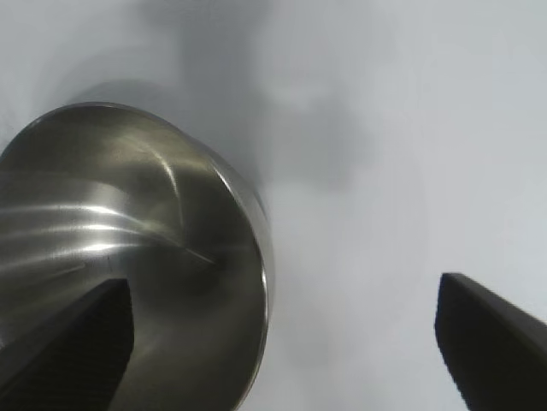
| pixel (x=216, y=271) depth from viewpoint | 317 millimeters |
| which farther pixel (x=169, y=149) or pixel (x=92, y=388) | pixel (x=169, y=149) |
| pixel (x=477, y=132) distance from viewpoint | 274 millimeters |
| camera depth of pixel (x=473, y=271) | 277 millimeters |
